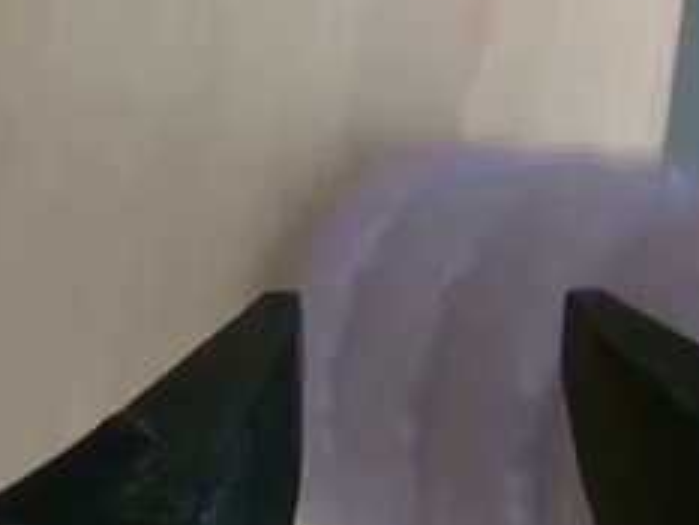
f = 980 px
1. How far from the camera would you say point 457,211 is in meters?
0.175
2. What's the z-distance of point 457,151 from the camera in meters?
0.210
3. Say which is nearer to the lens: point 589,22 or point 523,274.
point 523,274
